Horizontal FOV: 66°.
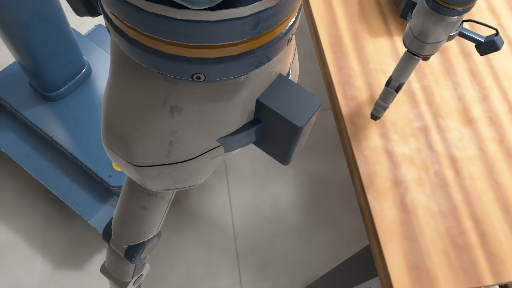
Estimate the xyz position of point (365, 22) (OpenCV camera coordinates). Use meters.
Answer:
(0.214, -0.238, 0.775)

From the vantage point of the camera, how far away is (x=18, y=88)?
116.9 centimetres

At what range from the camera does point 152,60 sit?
10.5cm

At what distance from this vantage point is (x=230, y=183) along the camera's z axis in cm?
138.5

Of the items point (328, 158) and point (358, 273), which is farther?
point (328, 158)

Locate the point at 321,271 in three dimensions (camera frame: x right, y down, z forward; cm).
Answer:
(21.1, 41.1, 127.5)

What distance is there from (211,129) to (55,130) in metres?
1.138

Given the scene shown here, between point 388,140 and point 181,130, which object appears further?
point 388,140

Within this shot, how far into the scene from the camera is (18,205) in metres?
1.282

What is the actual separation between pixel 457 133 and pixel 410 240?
8.63 inches

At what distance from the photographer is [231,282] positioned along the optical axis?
123.4 cm

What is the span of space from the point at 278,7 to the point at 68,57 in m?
1.145

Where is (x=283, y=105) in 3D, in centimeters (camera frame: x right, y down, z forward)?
(0.9, -1.3, 13.0)

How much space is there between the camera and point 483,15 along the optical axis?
0.815 m

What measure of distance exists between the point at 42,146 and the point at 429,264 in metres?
1.077

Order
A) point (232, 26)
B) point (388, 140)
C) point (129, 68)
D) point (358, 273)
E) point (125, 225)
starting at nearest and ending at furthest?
1. point (232, 26)
2. point (129, 68)
3. point (125, 225)
4. point (388, 140)
5. point (358, 273)

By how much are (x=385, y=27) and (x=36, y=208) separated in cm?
117.6

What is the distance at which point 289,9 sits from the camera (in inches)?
3.95

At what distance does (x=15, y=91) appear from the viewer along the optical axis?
1163mm

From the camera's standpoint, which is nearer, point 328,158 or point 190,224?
point 190,224

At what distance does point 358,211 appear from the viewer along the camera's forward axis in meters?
1.381

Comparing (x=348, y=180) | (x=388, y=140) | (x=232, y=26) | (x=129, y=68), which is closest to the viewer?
(x=232, y=26)

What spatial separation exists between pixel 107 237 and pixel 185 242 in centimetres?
113.8
